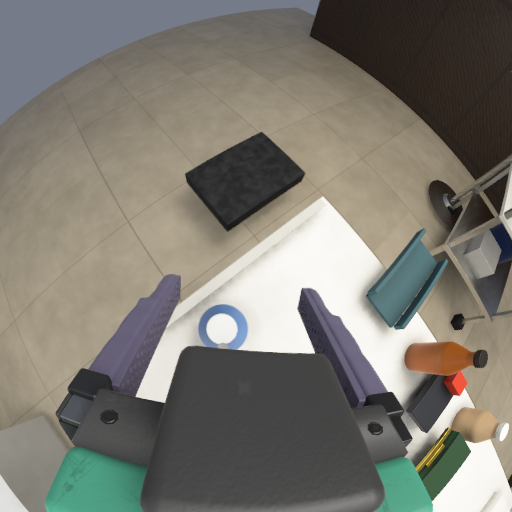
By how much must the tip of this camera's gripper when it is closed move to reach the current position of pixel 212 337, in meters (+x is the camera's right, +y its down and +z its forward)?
(-0.036, 0.063, 0.091)

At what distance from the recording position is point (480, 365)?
0.268 m

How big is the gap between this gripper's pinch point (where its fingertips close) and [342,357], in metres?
0.086

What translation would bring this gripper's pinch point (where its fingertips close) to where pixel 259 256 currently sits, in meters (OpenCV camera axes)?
(0.017, -0.024, 0.295)

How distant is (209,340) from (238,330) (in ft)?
0.131

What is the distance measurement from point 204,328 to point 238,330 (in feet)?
0.146

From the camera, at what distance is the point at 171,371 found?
1.337 feet

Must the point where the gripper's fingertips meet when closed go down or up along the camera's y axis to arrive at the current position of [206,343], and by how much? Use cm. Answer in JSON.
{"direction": "down", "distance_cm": 9.3}

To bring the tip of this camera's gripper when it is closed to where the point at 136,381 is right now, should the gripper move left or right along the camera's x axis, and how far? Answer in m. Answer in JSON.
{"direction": "left", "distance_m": 0.036}

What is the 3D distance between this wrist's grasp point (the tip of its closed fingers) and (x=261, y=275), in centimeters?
31.4

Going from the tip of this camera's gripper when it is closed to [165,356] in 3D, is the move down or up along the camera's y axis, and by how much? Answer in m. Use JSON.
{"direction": "down", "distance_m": 0.160}

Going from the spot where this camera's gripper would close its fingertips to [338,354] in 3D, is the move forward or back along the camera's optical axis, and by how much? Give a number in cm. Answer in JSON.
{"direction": "back", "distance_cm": 6.8}

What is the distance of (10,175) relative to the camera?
1241mm

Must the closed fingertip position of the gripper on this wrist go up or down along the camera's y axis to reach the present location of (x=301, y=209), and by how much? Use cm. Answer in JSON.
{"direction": "up", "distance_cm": 28.9}

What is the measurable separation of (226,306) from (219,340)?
0.085 metres

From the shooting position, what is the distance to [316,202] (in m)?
0.509

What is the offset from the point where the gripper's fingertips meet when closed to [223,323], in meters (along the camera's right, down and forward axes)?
(-0.025, 0.048, 0.097)

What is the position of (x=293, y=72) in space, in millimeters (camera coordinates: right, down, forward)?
(337, -1649, 1815)

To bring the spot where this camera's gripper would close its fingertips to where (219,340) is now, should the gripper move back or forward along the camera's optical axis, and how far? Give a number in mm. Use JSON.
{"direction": "forward", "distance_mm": 91}

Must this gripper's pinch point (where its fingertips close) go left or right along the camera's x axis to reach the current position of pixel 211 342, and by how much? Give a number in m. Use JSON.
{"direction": "left", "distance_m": 0.047}
